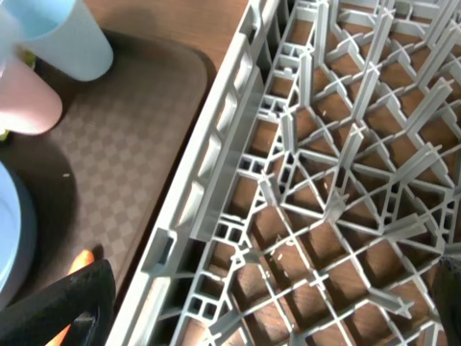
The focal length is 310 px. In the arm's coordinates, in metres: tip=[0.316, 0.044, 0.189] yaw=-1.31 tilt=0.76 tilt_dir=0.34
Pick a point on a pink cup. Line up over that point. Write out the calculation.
Pink cup: pixel (19, 107)
Spot straight below the gripper: (292, 280)
Error right in the image ≈ -0.254 m
Error up in the image ≈ 0.152 m
Image right, in the arm's axes = (cos(yaw), sin(yaw)) = (cos(-1.31), sin(-1.31)) = (0.258, -0.966)
Image up, in the arm's axes = (-sin(yaw), cos(yaw)) = (0.966, 0.258)
Move = error right · image right + error up · image up = -0.254 · (0.258, -0.966) + 0.152 · (0.966, 0.258) = (0.081, 0.285) m
New position = tip + move = (0.316, 0.044) + (0.081, 0.285) = (0.397, 0.329) m
Length of the move = √(0.081² + 0.285²) = 0.296 m
Lined up before moving (within 0.02 m)? 0.296 ≥ 0.02, so no
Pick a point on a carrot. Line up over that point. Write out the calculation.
Carrot: pixel (84, 255)
Spot straight below the gripper: (292, 280)
Error right in the image ≈ -0.192 m
Error up in the image ≈ 0.020 m
Image right, in the arm's axes = (cos(yaw), sin(yaw)) = (cos(-1.31), sin(-1.31)) = (0.258, -0.966)
Image up, in the arm's axes = (-sin(yaw), cos(yaw)) = (0.966, 0.258)
Move = error right · image right + error up · image up = -0.192 · (0.258, -0.966) + 0.020 · (0.966, 0.258) = (-0.030, 0.191) m
New position = tip + move = (0.316, 0.044) + (-0.030, 0.191) = (0.286, 0.235) m
Length of the move = √((-0.030)² + 0.191²) = 0.193 m
Lined up before moving (within 0.02 m)? 0.193 ≥ 0.02, so no
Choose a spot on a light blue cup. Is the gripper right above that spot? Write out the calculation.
Light blue cup: pixel (63, 37)
Spot straight below the gripper: (292, 280)
Error right in the image ≈ -0.210 m
Error up in the image ≈ 0.212 m
Image right, in the arm's axes = (cos(yaw), sin(yaw)) = (cos(-1.31), sin(-1.31)) = (0.258, -0.966)
Image up, in the arm's axes = (-sin(yaw), cos(yaw)) = (0.966, 0.258)
Move = error right · image right + error up · image up = -0.210 · (0.258, -0.966) + 0.212 · (0.966, 0.258) = (0.151, 0.258) m
New position = tip + move = (0.316, 0.044) + (0.151, 0.258) = (0.467, 0.302) m
Length of the move = √(0.151² + 0.258²) = 0.299 m
Lined up (within 0.02 m)? 0.299 ≥ 0.02, so no
